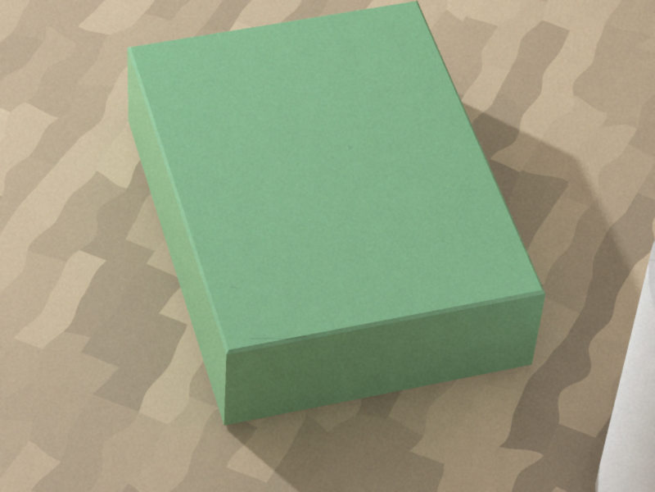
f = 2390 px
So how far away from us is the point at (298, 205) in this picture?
approx. 62.9 centimetres

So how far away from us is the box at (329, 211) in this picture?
approx. 62.9 centimetres

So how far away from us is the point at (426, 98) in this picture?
approx. 65.7 centimetres

